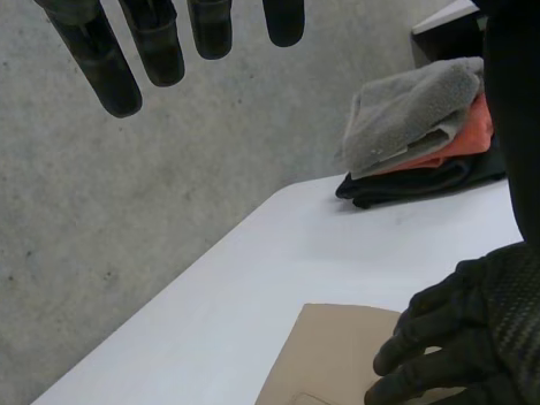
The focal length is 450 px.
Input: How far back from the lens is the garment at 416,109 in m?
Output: Approximately 0.567m.
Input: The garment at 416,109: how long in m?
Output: I'd put the garment at 416,109 at 0.189m.
